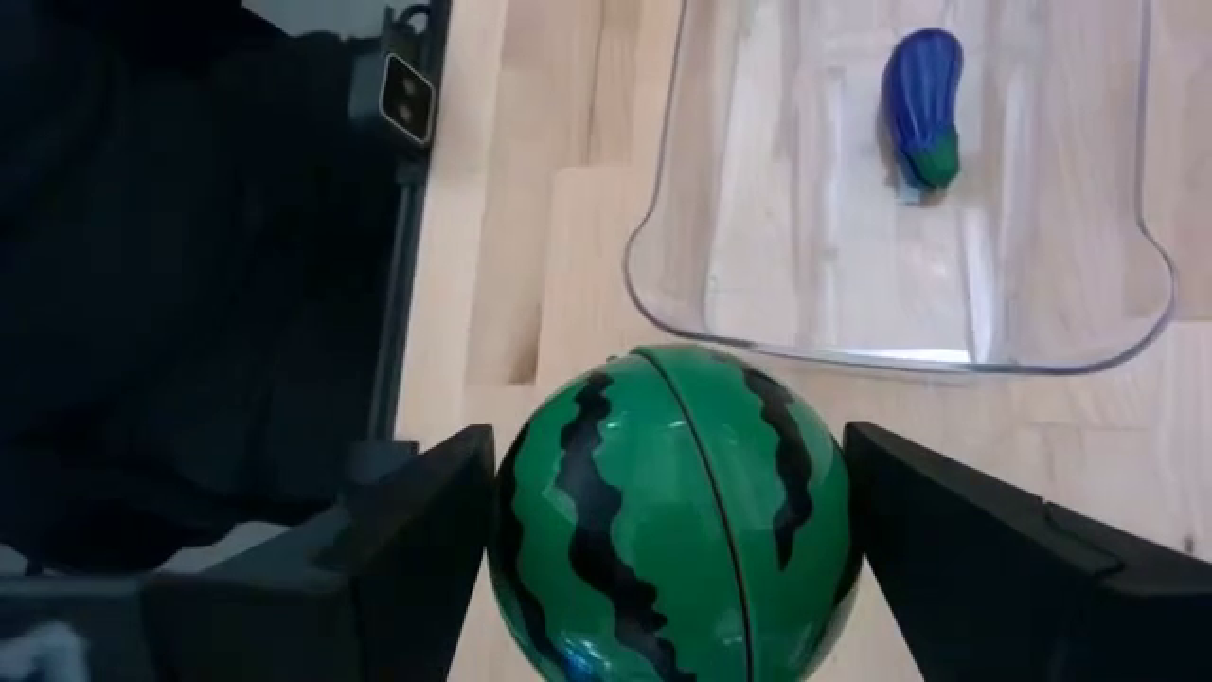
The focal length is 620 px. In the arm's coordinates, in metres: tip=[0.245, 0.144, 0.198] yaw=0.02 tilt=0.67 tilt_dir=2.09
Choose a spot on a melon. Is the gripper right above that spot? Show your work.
Melon: at (677, 512)
Going straight down, the gripper lands at: (661, 447)
Error right in the picture ≈ 0.010 m
Error up in the picture ≈ -0.009 m
Picture right, in the arm's axes = (cos(yaw), sin(yaw)) = (cos(0.02), sin(0.02)) = (1.000, 0.020)
Picture up, in the arm's axes = (-sin(yaw), cos(yaw)) = (-0.020, 1.000)
Move = error right * picture right + error up * picture up = 0.010 * (1.000, 0.020) + (-0.009) * (-0.020, 1.000) = (0.010, -0.009) m
New position = tip + move = (0.245, 0.144) + (0.010, -0.009) = (0.255, 0.135) m
Distance to move = sqrt(0.010^2 + (-0.009)^2) = 0.013 m
Lined up (within 0.02 m)? 0.013 < 0.02, so yes
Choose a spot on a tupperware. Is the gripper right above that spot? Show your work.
Tupperware: at (891, 211)
Going straight down, the gripper lands at: (661, 447)
Error right in the picture ≈ 0.058 m
Error up in the picture ≈ 0.110 m
Picture right, in the arm's axes = (cos(yaw), sin(yaw)) = (cos(0.02), sin(0.02)) = (1.000, 0.020)
Picture up, in the arm's axes = (-sin(yaw), cos(yaw)) = (-0.020, 1.000)
Move = error right * picture right + error up * picture up = 0.058 * (1.000, 0.020) + 0.110 * (-0.020, 1.000) = (0.056, 0.111) m
New position = tip + move = (0.245, 0.144) + (0.056, 0.111) = (0.301, 0.255) m
Distance to move = sqrt(0.056^2 + 0.111^2) = 0.124 m
Lined up (within 0.02 m)? 0.124 >= 0.02, so no
